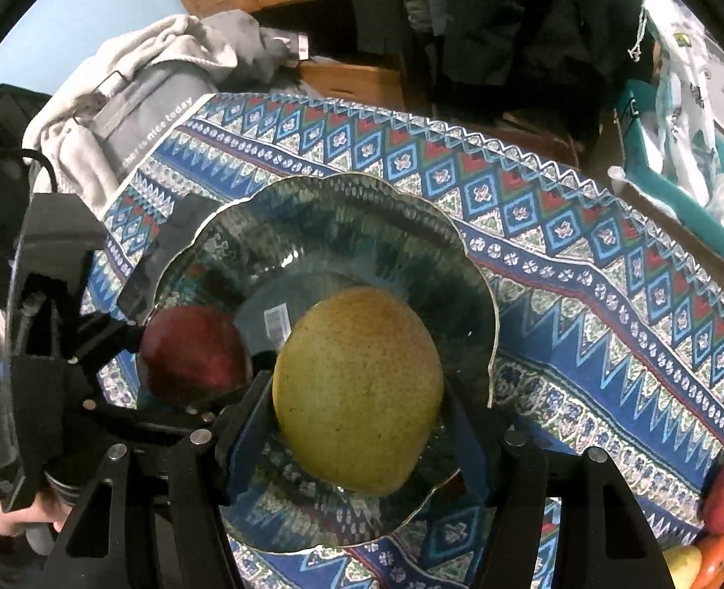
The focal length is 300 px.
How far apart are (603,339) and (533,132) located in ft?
1.94

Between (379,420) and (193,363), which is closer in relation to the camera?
(379,420)

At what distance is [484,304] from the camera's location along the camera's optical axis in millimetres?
140

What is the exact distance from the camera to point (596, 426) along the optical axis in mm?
128

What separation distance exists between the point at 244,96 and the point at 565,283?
16.90 inches

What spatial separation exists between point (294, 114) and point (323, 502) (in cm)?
35.9

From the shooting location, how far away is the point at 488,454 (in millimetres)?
68

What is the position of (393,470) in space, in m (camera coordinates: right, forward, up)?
(0.011, 0.089, -0.058)

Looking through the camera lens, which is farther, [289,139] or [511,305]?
[289,139]

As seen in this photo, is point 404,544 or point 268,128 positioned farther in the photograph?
point 268,128

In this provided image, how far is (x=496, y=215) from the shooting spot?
0.21 metres

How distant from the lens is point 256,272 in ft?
0.79

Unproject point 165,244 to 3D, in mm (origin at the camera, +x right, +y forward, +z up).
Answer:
(-213, 278, 55)

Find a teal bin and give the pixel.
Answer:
(675, 179)

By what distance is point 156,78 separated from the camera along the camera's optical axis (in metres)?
0.30

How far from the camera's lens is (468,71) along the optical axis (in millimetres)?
328

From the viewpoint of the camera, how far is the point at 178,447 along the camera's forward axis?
0.07 meters

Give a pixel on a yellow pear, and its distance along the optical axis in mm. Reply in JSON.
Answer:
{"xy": [358, 386], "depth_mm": 86}

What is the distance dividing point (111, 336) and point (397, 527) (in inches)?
8.09
